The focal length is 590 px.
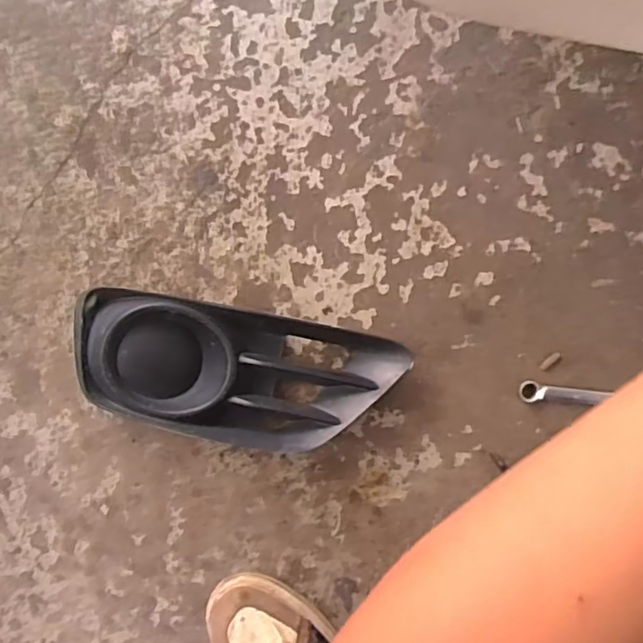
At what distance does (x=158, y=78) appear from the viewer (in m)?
0.548

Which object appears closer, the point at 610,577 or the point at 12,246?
the point at 610,577

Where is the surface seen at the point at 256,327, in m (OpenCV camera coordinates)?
(-0.058, 0.006, 0.522)

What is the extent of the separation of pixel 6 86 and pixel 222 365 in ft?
1.113

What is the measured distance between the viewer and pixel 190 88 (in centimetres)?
54.5

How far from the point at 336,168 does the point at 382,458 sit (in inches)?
10.44

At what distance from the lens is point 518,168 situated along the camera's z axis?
1.715ft

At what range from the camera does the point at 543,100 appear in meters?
0.520

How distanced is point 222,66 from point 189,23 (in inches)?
1.93

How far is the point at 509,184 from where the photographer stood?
1.718 feet

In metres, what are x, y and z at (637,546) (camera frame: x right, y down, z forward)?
(0.093, 0.067, 0.176)

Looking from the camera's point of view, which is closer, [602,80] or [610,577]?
[610,577]

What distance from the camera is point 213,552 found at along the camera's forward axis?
549 mm

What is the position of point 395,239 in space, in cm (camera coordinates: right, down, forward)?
(6.4, -7.1, 53.0)

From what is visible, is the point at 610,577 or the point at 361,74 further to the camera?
the point at 361,74

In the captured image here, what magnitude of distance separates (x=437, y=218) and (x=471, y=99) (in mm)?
103

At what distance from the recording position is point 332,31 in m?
0.532

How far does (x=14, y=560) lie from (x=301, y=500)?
303mm

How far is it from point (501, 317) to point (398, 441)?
0.142 metres

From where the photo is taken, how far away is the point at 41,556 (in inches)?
22.15

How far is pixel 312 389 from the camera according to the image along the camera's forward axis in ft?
1.770
